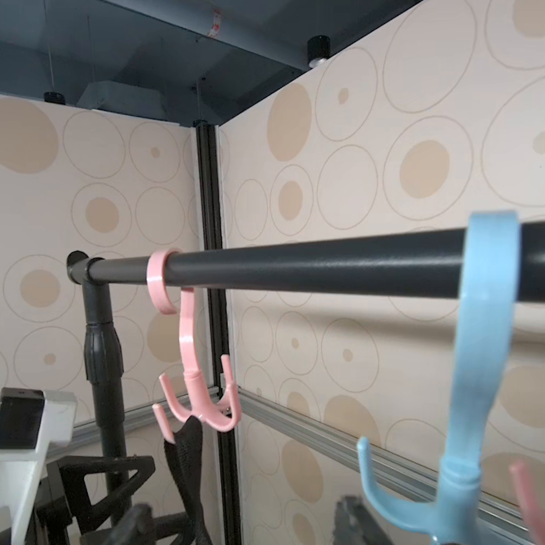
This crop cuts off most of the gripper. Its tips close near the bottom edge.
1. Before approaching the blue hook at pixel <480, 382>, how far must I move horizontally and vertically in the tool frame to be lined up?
Move the gripper 5.6 centimeters right and 3.4 centimeters up.
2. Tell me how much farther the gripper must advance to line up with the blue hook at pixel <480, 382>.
Approx. 0.9 centimeters.
